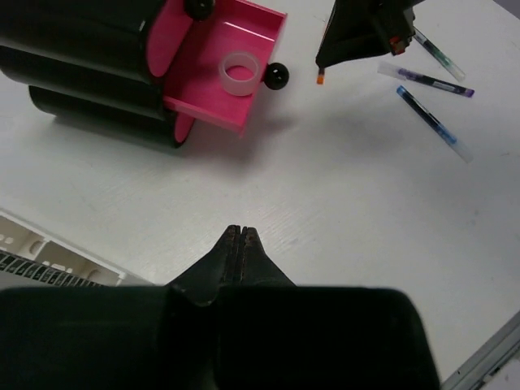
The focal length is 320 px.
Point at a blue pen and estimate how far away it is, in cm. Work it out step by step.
Position in the image: (453, 142)
Opposite edges: (399, 87), (471, 159)
Size in pixels = sqrt((471 - 399)^2 + (159 - 87)^2) = 102 px
Physical size ≈ 14.2 cm
Depth = focal length * physical size / size in pixels = 320 * 14.2 / 102 = 44.5 cm
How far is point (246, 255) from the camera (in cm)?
10.5
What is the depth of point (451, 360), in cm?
33.8
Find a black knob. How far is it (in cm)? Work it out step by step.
Position in the image: (277, 72)
Opposite edges: (272, 88), (281, 64)
Size in pixels = sqrt((281 - 272)^2 + (88 - 64)^2) = 26 px
Physical size ≈ 2.9 cm
Depth = focal length * physical size / size in pixels = 320 * 2.9 / 26 = 35.7 cm
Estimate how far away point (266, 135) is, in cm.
43.5
